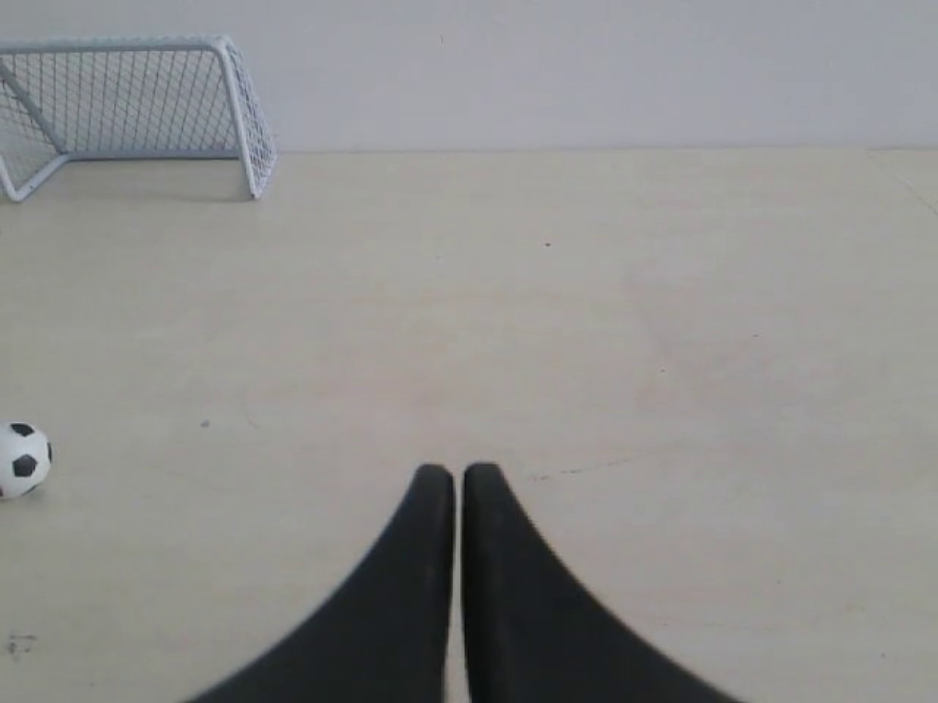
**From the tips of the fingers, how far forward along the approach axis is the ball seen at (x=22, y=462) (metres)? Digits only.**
0.184

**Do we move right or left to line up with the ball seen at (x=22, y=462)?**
left

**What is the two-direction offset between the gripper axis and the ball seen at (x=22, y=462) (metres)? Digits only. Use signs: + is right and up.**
[-0.196, -0.101]

